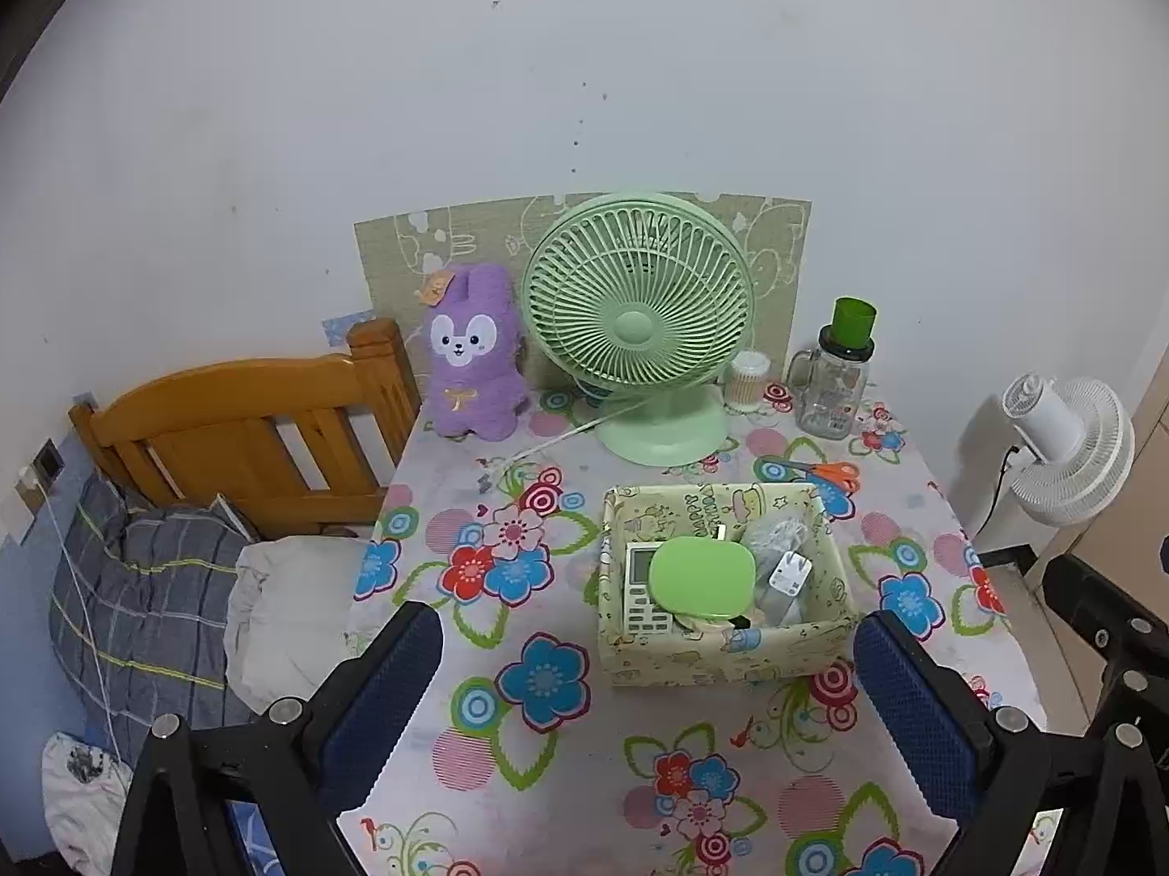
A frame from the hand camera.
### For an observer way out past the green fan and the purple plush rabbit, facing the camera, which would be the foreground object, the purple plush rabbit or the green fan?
The purple plush rabbit

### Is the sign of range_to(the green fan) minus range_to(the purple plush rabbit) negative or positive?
Negative

